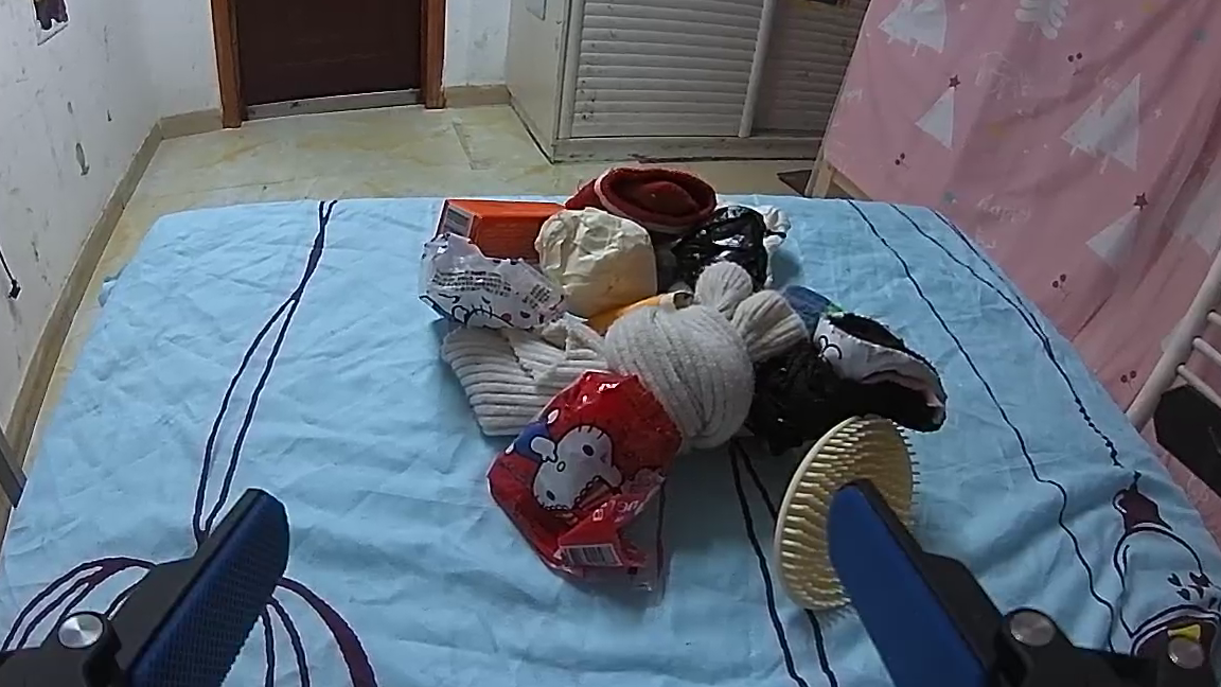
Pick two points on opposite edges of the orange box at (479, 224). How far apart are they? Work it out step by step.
Actual size ≈ 4.7 cm
Opposite edges: (439, 221), (539, 230)
Size in pixels = √((539 − 439)² + (230 − 221)²) = 100 px
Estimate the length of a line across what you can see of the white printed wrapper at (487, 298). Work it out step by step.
Actual size ≈ 3.0 cm
Opposite edges: (477, 327), (503, 259)
Size in pixels = √((503 − 477)² + (327 − 259)²) = 73 px
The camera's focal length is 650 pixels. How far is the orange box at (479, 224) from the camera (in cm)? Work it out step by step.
Depth = focal length × actual size / size in pixels = 650 × 4.7 / 100 = 30.6 cm
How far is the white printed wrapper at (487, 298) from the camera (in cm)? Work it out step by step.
Depth = focal length × actual size / size in pixels = 650 × 3.0 / 73 = 26.7 cm
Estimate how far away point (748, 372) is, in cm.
22.3
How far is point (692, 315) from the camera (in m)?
0.235
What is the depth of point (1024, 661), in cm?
5.5
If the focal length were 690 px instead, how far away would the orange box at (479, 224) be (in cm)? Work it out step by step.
Depth = focal length × actual size / size in pixels = 690 × 4.7 / 100 = 32.4 cm
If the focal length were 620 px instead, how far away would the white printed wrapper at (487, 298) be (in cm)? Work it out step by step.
Depth = focal length × actual size / size in pixels = 620 × 3.0 / 73 = 25.5 cm
